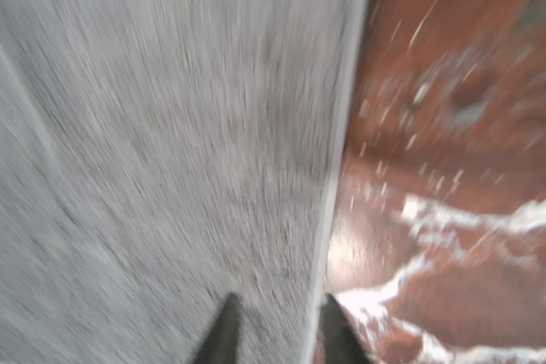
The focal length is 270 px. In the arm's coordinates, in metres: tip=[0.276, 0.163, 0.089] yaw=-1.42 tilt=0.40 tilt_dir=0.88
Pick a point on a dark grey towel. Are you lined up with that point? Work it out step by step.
Dark grey towel: pixel (131, 51)
Where the gripper would land: (310, 212)
Offset right in the picture ≈ -0.124 m
Offset up in the picture ≈ 0.097 m
Picture right, in the arm's axes = (cos(yaw), sin(yaw)) = (cos(-1.42), sin(-1.42)) = (0.150, -0.989)
Picture up, in the arm's axes = (-sin(yaw), cos(yaw)) = (0.989, 0.150)
Move = offset right · picture right + offset up · picture up = -0.124 · (0.150, -0.989) + 0.097 · (0.989, 0.150) = (0.077, 0.137) m
Target = tip + move = (0.276, 0.163) + (0.077, 0.137) = (0.353, 0.300) m
Distance to move = √(0.077² + 0.137²) = 0.157 m
Lined up (within 0.02 m)? 0.157 ≥ 0.02, so no
